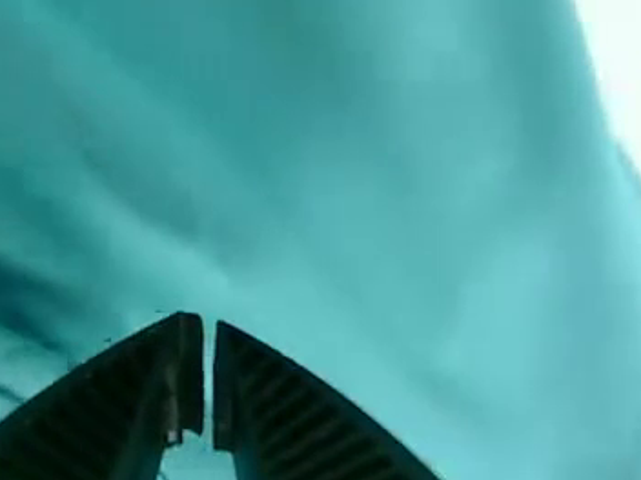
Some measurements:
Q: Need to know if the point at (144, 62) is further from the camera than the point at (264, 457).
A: yes
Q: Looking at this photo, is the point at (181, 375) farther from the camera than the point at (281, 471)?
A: yes
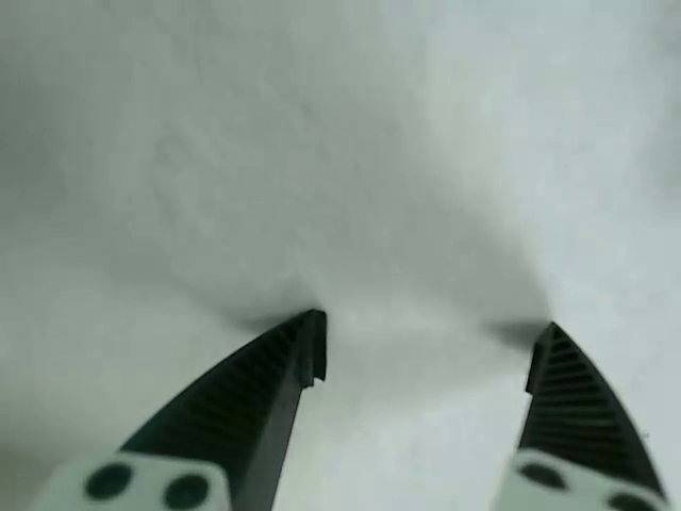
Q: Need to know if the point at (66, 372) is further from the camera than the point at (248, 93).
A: yes
